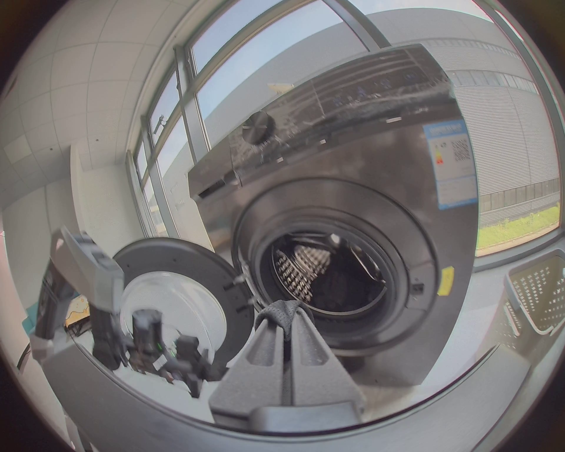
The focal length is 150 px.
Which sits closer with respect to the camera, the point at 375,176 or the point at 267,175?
the point at 375,176

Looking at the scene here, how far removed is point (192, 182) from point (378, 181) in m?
0.43

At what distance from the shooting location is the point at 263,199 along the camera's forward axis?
28.3cm

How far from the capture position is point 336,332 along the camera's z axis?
321 millimetres

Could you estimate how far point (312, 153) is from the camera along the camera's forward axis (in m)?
0.21

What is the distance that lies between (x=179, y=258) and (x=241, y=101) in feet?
3.94

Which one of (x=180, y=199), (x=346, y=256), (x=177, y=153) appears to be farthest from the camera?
(x=180, y=199)

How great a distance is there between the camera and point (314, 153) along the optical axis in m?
0.20

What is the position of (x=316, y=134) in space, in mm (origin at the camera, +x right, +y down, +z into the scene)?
(46, -127, 190)

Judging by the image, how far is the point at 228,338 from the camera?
1.171ft

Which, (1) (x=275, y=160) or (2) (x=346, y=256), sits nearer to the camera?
(1) (x=275, y=160)

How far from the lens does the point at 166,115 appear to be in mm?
1421

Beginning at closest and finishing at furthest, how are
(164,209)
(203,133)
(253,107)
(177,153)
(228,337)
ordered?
1. (228,337)
2. (253,107)
3. (203,133)
4. (177,153)
5. (164,209)

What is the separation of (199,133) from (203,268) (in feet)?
4.54

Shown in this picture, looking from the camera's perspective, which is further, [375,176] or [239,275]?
[239,275]

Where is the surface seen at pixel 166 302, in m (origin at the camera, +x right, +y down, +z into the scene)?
(-0.268, 0.178, 0.275)

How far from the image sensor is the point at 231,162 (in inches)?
10.94

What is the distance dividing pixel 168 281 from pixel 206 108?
5.178 ft

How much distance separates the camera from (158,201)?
1.94 meters

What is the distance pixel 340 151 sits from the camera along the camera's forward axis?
18.8 cm

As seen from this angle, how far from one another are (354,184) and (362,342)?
0.35 m

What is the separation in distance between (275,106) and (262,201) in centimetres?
16.9

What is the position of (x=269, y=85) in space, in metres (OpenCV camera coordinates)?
(-0.087, -0.913, 0.778)
